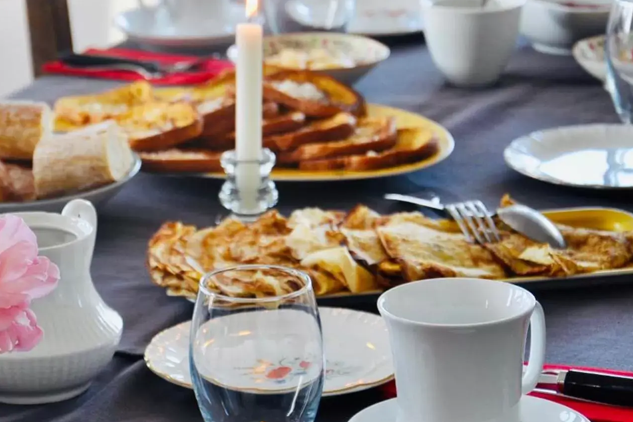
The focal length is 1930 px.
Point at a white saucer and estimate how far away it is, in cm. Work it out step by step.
Location: (342, 354)
Edges: (143, 356), (388, 350)
Span in the image = √((388 − 143)² + (356 − 350)²) = 245 px
True span ≈ 16.4 cm
Distance from the camera = focal length × true span ÷ span in the image = 1930 × 16.4 ÷ 245 = 129.2 cm
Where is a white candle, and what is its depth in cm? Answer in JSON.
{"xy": [248, 104], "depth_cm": 155.7}
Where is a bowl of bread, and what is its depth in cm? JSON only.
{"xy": [11, 156], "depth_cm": 164.5}
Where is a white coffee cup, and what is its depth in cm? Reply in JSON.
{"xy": [462, 374], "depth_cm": 112.0}
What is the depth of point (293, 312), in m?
1.137
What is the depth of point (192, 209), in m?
1.650
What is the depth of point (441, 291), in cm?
116.2
